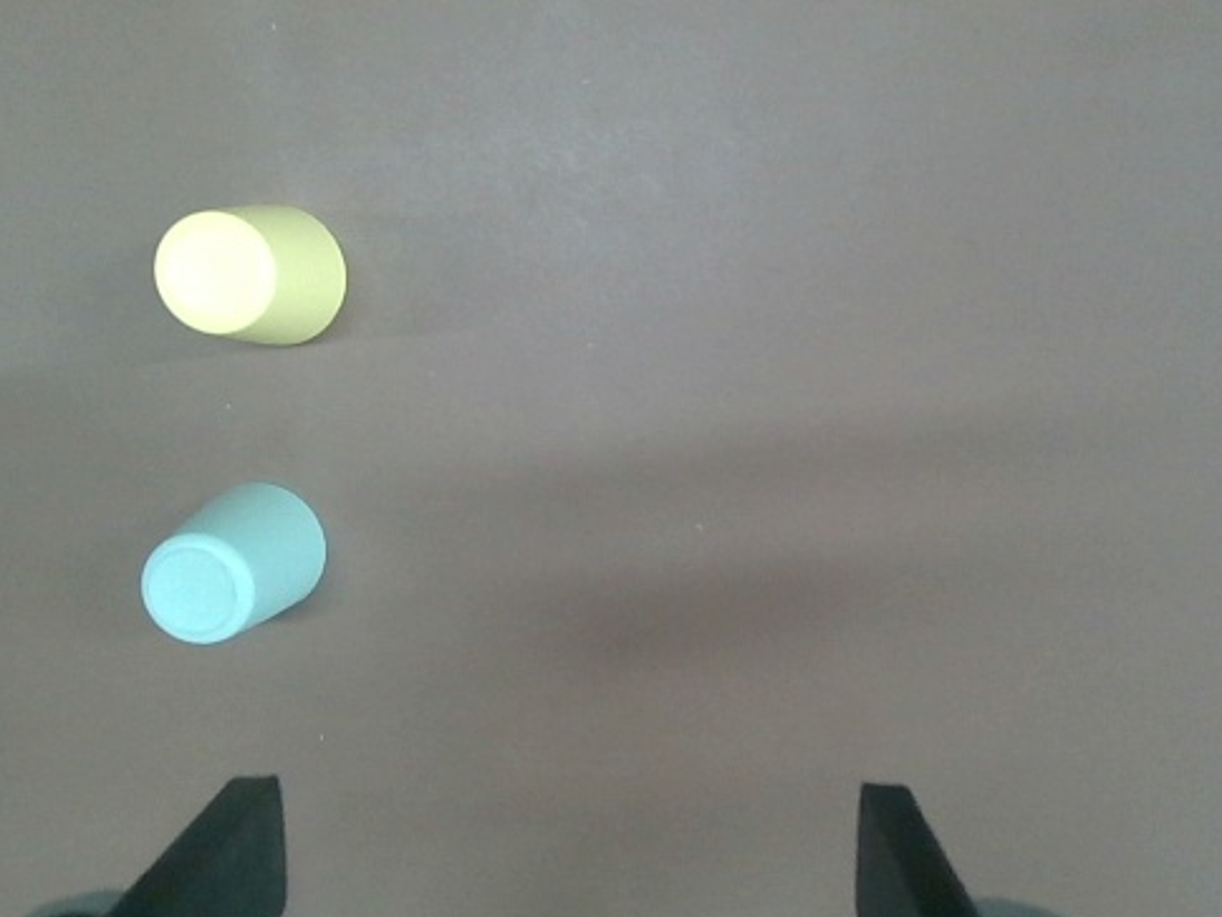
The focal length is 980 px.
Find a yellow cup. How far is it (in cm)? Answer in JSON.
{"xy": [243, 271], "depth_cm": 44.8}
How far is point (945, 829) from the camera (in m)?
0.581
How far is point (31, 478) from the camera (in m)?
0.549
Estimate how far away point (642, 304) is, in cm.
53.2
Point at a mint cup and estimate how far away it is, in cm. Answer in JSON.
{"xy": [243, 559], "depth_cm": 47.2}
